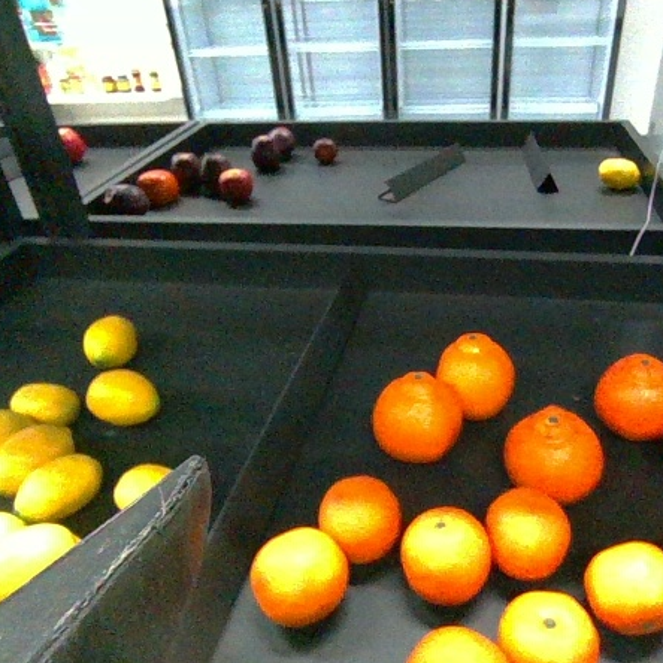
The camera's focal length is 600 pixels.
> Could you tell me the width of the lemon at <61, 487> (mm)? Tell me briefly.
The true width of the lemon at <61, 487> is 55 mm.
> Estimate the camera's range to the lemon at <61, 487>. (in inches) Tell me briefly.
The distance between the lens and the lemon at <61, 487> is 22.5 in.
